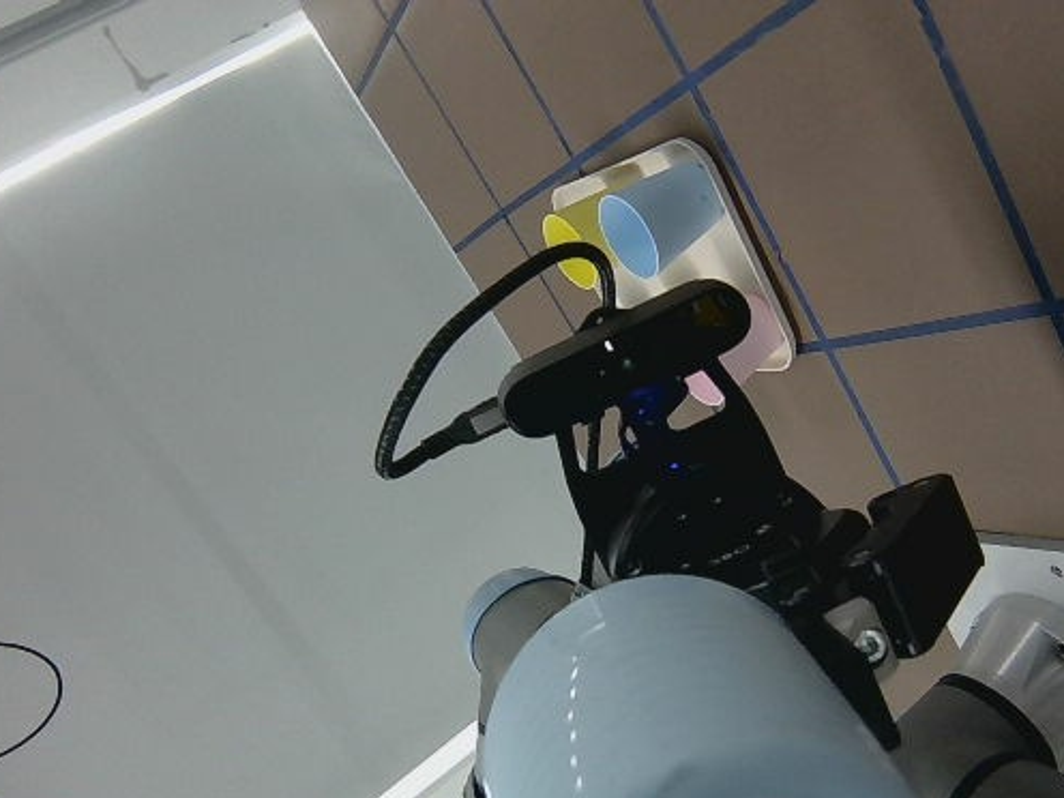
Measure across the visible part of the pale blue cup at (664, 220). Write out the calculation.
True span ≈ 6.5 cm
Edges: (644, 179), (680, 252)
Span in the image = √((680 - 644)² + (252 - 179)²) = 81 px
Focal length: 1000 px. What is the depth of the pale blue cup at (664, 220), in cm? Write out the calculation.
Distance from the camera = focal length · true span / span in the image = 1000 · 6.5 / 81 = 80.2 cm
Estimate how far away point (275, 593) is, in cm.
201.5
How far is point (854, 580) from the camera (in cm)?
24.3
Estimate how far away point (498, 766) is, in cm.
19.4
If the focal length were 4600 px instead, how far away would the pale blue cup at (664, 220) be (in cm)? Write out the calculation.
Distance from the camera = focal length · true span / span in the image = 4600 · 6.5 / 81 = 369.1 cm
